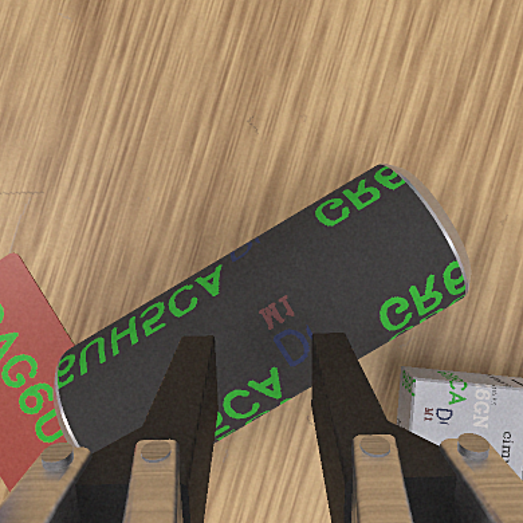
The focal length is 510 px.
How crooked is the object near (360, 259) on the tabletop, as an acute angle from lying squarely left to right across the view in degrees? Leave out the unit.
31
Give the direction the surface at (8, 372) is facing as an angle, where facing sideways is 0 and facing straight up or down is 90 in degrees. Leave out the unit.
90
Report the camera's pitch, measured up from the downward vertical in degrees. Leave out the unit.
3
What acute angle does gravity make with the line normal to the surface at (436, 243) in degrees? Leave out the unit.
8
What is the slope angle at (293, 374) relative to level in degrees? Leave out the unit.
40
